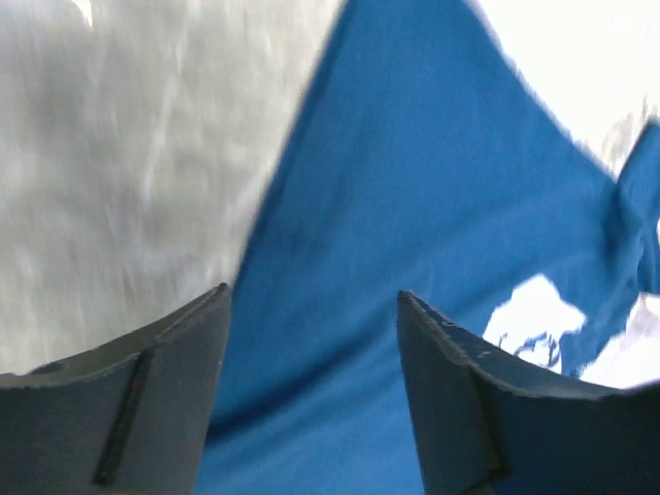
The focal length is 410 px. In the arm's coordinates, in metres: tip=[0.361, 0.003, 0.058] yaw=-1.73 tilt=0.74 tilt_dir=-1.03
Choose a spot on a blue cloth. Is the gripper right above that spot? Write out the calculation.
Blue cloth: pixel (427, 180)
Where the gripper would land: (258, 252)
Error right in the picture ~ 0.103 m
Error up in the picture ~ 0.020 m
Picture right, in the arm's axes = (cos(yaw), sin(yaw)) = (cos(-1.73), sin(-1.73)) = (-0.159, -0.987)
Picture up, in the arm's axes = (-sin(yaw), cos(yaw)) = (0.987, -0.159)
Move = error right * picture right + error up * picture up = 0.103 * (-0.159, -0.987) + 0.020 * (0.987, -0.159) = (0.003, -0.105) m
Goal = tip + move = (0.361, 0.003) + (0.003, -0.105) = (0.364, -0.102) m
Length of the move = sqrt(0.003**2 + (-0.105)**2) = 0.105 m
Lined up (within 0.02 m)? 0.105 >= 0.02, so no
